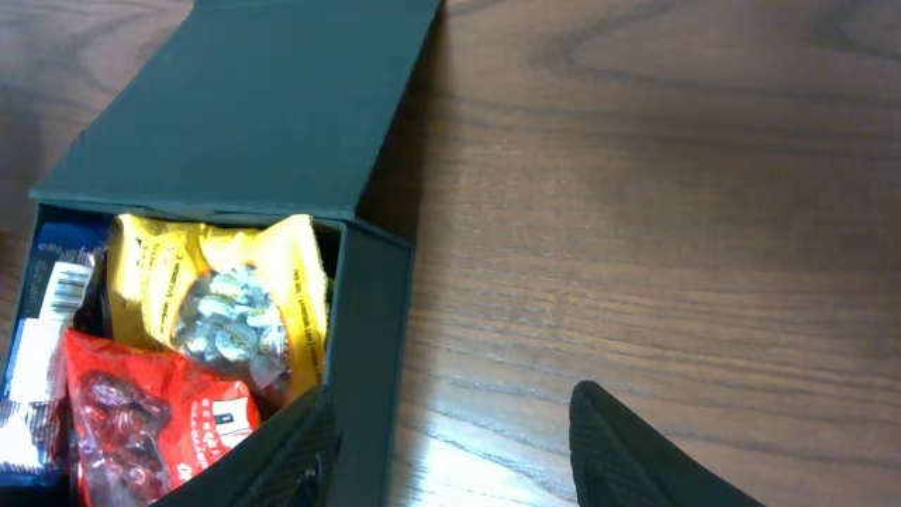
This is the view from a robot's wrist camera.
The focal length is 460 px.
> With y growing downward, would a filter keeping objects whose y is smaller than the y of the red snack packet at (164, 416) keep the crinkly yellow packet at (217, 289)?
Yes
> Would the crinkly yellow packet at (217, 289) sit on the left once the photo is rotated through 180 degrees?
No
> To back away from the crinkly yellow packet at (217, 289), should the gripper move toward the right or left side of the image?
Right
